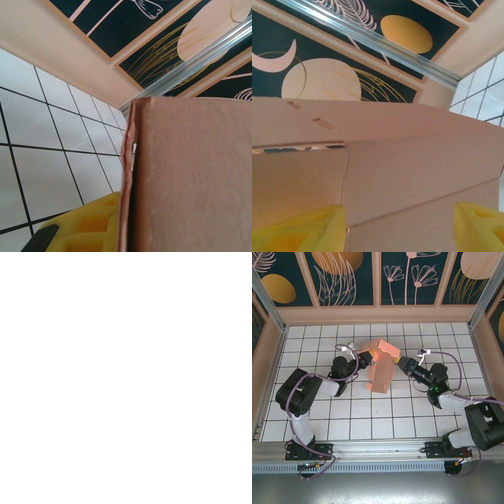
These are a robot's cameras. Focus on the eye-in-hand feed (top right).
If you measured from the camera, how much farther would point 349,67 be than point 423,31 (cm)? A rough figure will do. 12 centimeters
Which one's nearer, the creased panel located at 405,173 or point 359,63? The creased panel located at 405,173
I'm wondering how far point 440,251 is from point 476,164. (Unit: cm) A rough figure will do. 6 centimeters
